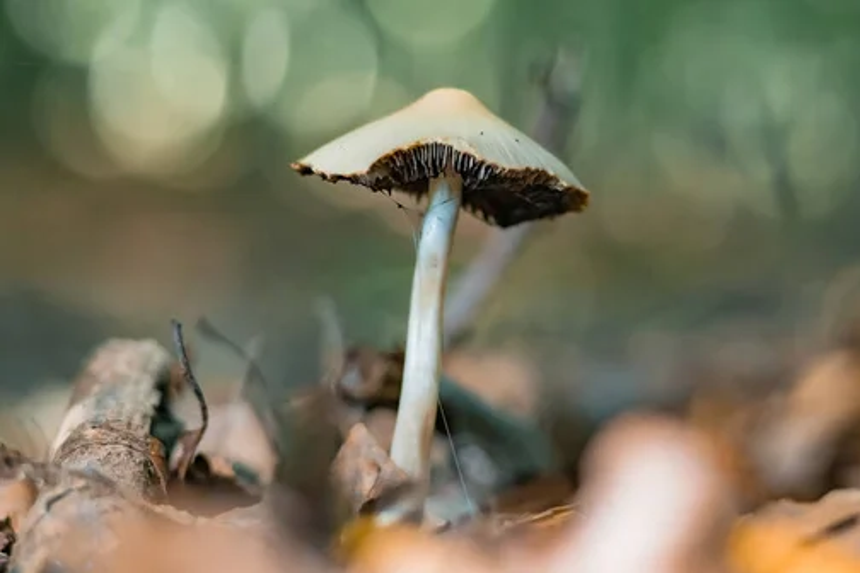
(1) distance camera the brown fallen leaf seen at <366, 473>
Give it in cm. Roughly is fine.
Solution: From the lens, the brown fallen leaf seen at <366, 473> is about 17 centimetres away.
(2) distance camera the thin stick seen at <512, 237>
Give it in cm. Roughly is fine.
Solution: From the lens, the thin stick seen at <512, 237> is about 29 centimetres away.
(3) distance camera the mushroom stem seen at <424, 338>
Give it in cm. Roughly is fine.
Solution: From the lens, the mushroom stem seen at <424, 338> is about 21 centimetres away.
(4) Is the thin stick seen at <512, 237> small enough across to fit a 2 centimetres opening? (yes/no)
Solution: yes
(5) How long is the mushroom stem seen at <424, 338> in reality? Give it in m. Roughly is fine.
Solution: The maximum extent of the mushroom stem seen at <424, 338> is roughly 0.06 metres.
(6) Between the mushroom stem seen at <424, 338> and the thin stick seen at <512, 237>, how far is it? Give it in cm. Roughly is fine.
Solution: The segment joining the thin stick seen at <512, 237> and the mushroom stem seen at <424, 338> has a length of 8 centimetres.
